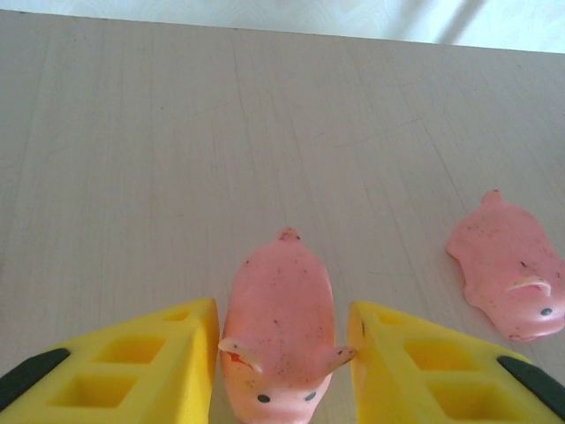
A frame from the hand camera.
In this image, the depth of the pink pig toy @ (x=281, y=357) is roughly 7.5 cm.
